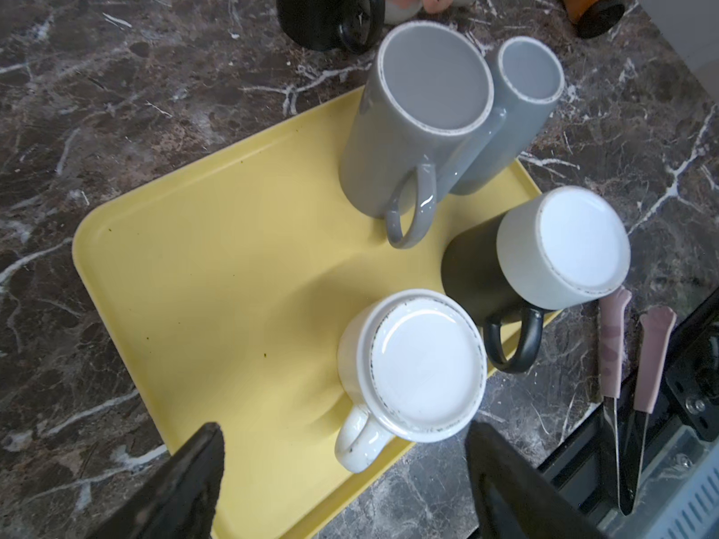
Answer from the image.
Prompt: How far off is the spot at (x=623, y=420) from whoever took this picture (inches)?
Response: Roughly 11.4 inches from the viewpoint.

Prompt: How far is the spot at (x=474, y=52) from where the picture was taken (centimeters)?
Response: 19.2 centimeters.

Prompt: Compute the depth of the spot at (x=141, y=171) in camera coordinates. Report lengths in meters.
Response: Approximately 0.245 meters.

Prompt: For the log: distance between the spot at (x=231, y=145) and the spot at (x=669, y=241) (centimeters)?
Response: 47.3 centimeters or so.

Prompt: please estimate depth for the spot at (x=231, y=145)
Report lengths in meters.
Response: Somewhere near 0.250 meters.

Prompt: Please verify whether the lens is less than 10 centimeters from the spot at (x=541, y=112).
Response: No

